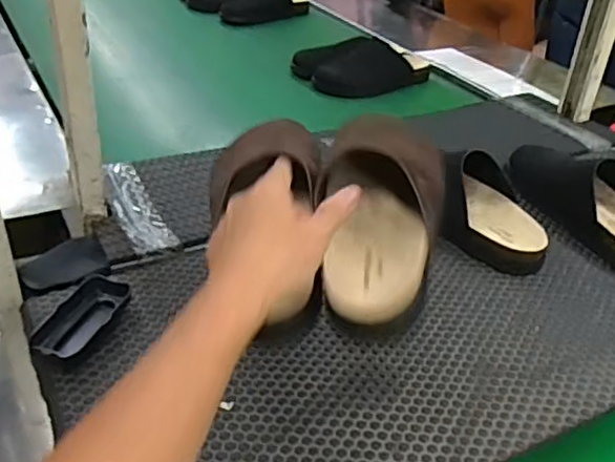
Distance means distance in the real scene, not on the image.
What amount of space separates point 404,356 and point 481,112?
60.2 centimetres

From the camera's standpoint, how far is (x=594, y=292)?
0.74 m

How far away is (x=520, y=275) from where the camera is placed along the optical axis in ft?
2.49

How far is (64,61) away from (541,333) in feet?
1.92

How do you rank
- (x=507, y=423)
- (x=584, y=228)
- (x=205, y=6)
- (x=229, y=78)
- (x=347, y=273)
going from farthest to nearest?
1. (x=205, y=6)
2. (x=229, y=78)
3. (x=584, y=228)
4. (x=507, y=423)
5. (x=347, y=273)

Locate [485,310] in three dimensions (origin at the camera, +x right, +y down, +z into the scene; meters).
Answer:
(0.195, 0.087, 0.705)

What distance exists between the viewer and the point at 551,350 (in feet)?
2.16

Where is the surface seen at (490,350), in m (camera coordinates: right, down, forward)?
(0.187, 0.121, 0.655)

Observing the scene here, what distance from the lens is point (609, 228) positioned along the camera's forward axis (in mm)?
817

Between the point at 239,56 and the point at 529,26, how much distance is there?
940 mm

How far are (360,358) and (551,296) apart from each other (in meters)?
0.25

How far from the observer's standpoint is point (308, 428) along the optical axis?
55.7 centimetres

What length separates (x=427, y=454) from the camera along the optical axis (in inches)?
21.42

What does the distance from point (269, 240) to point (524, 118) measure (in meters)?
0.87

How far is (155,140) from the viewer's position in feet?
3.65

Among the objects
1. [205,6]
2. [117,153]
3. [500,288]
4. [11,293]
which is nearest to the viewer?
[11,293]

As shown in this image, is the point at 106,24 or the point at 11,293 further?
the point at 106,24

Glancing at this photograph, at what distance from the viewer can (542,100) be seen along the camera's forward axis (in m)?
1.24

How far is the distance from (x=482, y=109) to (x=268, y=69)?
1.681 feet

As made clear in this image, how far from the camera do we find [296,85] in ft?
4.38

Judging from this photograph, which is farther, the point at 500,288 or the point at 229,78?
the point at 229,78

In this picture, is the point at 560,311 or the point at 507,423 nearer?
the point at 507,423

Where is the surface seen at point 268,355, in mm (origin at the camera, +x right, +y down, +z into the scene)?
(-38, 121, 626)
